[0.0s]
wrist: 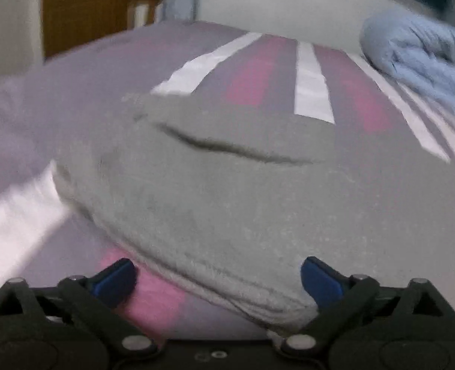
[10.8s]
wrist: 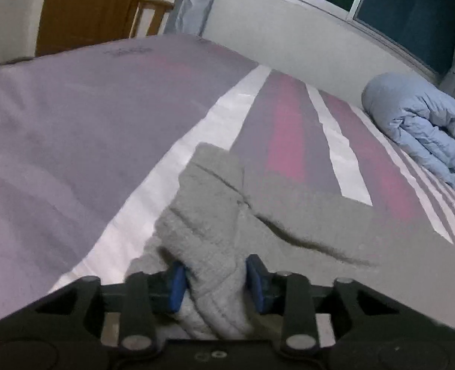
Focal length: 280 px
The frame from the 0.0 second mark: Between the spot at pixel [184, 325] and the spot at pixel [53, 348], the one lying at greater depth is the spot at pixel [184, 325].
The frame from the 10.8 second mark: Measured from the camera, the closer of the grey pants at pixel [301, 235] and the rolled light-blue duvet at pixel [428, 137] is the grey pants.
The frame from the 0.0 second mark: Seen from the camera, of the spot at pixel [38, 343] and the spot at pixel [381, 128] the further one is the spot at pixel [381, 128].
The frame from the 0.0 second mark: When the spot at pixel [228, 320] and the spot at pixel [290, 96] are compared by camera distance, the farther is the spot at pixel [290, 96].
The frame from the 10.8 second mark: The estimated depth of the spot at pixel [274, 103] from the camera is 57.1 cm.
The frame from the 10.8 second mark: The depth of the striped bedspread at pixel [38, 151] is 19.9 cm.
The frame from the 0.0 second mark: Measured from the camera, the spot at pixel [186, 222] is 16.6 cm away.
